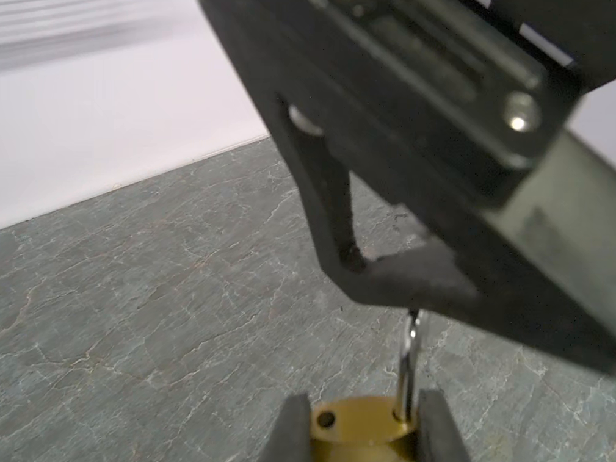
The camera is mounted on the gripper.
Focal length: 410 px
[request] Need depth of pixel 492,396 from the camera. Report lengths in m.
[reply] 0.33 m or so.
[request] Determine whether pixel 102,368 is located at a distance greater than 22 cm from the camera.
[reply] yes
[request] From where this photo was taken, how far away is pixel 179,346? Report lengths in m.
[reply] Depth: 0.40 m.
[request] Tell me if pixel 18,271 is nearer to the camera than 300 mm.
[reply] no
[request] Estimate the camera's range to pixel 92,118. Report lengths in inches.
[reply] I'd estimate 23 in.
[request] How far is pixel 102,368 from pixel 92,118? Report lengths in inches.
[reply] Roughly 13 in in a straight line.
